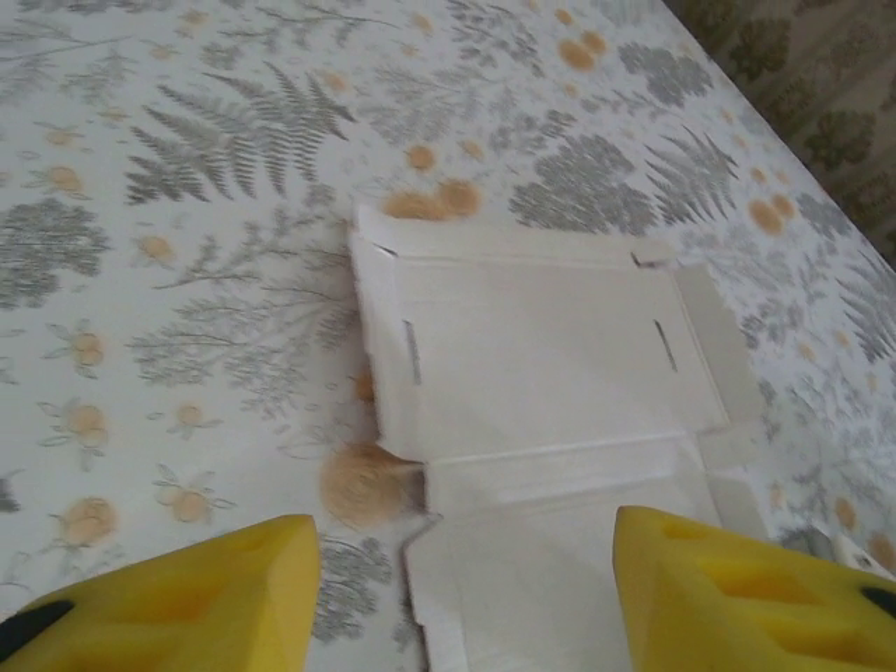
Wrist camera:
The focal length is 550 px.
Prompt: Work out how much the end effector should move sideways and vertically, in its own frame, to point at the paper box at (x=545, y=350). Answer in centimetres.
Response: Right 5.7 centimetres; down 9.0 centimetres.

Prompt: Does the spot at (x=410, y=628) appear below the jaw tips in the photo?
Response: Yes.

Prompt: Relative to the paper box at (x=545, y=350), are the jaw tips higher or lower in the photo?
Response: Lower.

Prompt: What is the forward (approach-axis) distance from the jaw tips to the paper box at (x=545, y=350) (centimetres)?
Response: ~24.5 centimetres.

